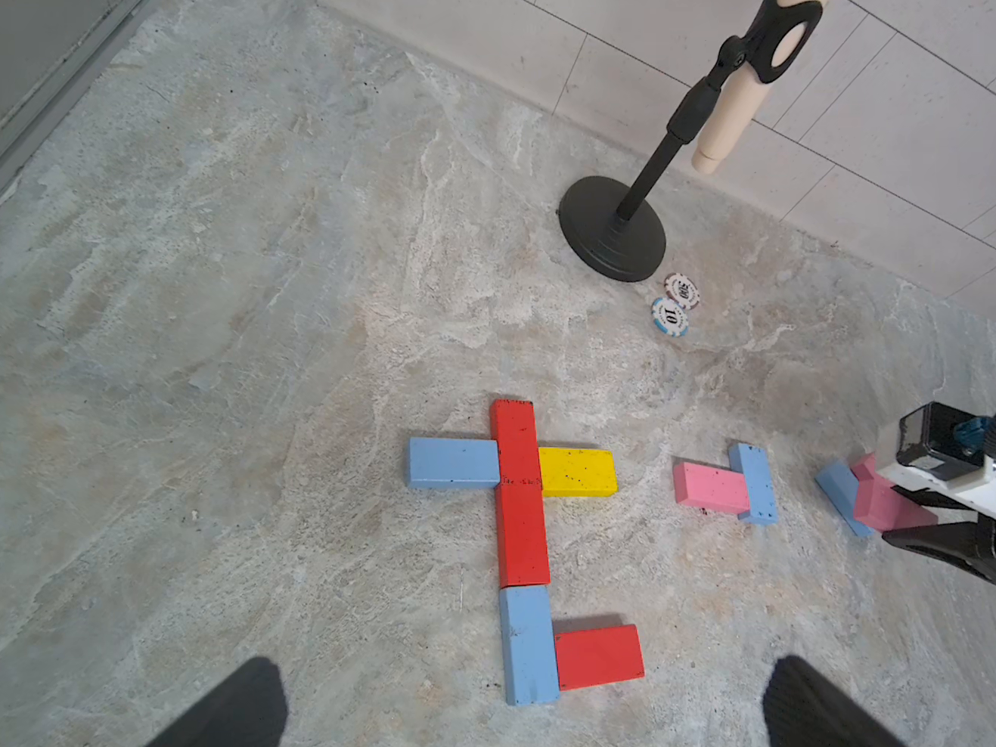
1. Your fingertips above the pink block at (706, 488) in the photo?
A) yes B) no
B
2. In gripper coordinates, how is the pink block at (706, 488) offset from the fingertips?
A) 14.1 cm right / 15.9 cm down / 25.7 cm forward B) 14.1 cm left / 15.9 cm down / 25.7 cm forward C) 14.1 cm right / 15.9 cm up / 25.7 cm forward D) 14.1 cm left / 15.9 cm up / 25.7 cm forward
A
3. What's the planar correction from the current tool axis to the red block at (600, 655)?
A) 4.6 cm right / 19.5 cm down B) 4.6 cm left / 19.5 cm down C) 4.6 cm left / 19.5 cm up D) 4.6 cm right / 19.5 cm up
A
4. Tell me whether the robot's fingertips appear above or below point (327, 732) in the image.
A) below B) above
B
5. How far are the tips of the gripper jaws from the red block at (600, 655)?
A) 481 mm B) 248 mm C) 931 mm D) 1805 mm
B
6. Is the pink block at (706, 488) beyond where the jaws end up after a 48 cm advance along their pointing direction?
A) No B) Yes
A
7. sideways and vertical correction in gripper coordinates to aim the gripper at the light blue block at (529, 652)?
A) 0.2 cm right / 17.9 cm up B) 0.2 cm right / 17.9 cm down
B
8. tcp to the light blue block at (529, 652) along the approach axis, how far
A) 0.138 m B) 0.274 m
A
